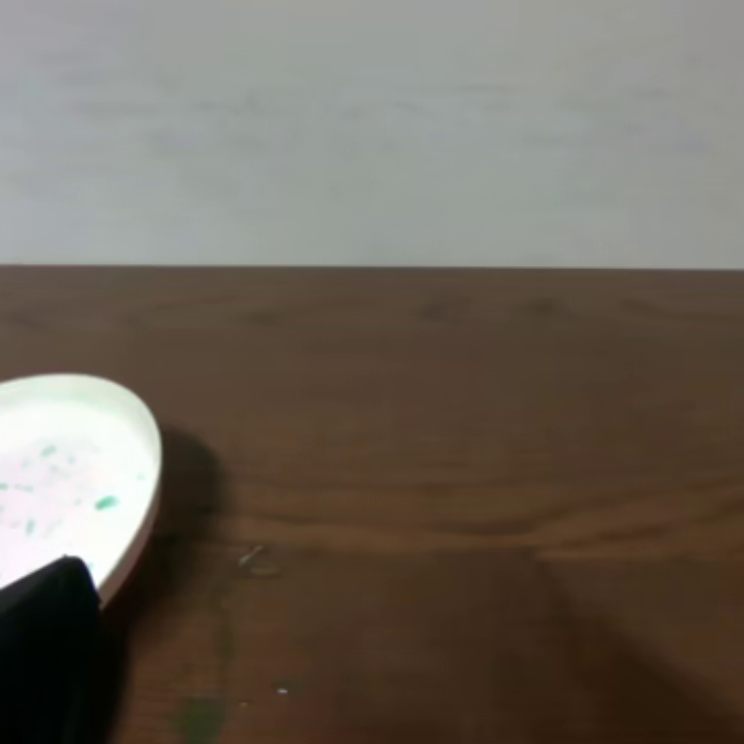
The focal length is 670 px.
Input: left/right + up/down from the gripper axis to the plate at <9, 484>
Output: Left by 20.0 cm; down by 11.6 cm.
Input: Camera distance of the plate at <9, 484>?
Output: ~32.7 cm.
